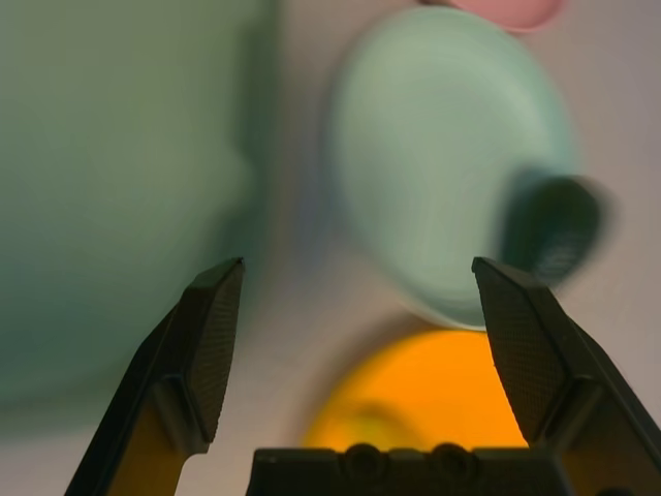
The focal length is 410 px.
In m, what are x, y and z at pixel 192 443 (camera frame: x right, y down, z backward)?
(-0.029, 0.044, -0.089)

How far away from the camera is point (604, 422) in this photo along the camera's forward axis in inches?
2.91

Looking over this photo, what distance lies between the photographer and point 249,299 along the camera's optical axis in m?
0.200

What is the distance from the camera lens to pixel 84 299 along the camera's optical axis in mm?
171

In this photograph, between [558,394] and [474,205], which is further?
[474,205]

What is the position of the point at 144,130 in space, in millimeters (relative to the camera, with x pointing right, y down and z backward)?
(-84, -54, -187)

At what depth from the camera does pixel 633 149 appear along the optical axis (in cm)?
34.6

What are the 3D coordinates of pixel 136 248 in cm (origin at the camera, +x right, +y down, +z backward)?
(-8.4, 0.1, -18.1)

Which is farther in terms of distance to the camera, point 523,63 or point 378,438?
point 523,63

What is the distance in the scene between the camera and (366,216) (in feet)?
0.757

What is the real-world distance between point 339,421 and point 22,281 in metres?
0.157

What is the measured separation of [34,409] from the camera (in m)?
0.162

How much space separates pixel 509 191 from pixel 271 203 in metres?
0.167

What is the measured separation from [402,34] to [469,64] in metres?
0.057

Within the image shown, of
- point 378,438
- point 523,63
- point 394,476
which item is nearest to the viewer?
point 394,476

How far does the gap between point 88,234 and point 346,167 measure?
13.2 centimetres

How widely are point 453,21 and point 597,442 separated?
249 millimetres

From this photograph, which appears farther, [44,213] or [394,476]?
[44,213]

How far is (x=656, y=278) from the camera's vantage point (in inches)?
13.25

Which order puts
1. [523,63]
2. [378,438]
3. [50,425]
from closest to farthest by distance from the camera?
[50,425] → [378,438] → [523,63]

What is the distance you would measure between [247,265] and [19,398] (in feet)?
0.349

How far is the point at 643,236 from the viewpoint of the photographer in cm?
33.8

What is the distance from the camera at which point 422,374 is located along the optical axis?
0.227 meters
